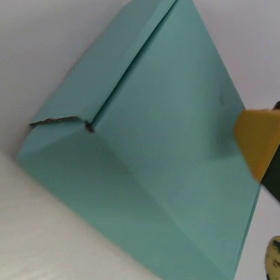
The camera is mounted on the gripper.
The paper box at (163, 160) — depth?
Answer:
From the viewpoint of this photo, the paper box at (163, 160) is 5.2 in away.
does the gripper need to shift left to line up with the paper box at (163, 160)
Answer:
No.
